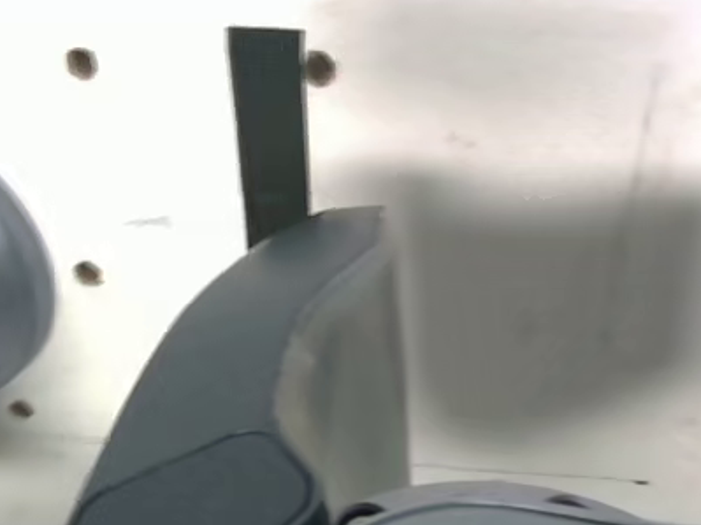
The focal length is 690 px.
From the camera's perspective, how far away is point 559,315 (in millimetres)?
210

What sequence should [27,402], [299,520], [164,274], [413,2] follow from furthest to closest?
[27,402] → [164,274] → [413,2] → [299,520]

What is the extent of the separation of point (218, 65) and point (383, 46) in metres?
0.044

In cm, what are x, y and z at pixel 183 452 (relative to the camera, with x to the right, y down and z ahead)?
(-1.8, 2.1, 7.6)

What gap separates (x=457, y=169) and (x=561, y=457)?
0.378ft

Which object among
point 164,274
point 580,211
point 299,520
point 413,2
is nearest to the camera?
point 299,520

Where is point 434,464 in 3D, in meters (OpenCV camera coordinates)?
(0.031, 0.073, 0.245)

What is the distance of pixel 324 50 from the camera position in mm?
179

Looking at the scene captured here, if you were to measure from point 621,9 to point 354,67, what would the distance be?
6.8 centimetres

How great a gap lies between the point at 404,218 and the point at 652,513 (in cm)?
15.2

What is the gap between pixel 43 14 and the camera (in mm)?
183

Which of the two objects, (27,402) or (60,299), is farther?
(27,402)

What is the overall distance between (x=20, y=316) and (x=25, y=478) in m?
0.090

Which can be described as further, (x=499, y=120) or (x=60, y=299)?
(x=60, y=299)

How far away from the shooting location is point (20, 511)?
0.925ft

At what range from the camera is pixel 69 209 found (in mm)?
211

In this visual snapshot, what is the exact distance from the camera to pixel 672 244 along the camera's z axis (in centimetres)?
19.4

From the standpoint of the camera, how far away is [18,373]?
0.754 feet

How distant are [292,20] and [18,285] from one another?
0.116 m

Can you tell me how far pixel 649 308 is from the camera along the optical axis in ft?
0.674

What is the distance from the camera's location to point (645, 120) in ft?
0.585

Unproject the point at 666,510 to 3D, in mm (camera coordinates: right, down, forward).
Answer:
(117, 92, 246)

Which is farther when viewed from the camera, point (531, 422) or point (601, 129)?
point (531, 422)
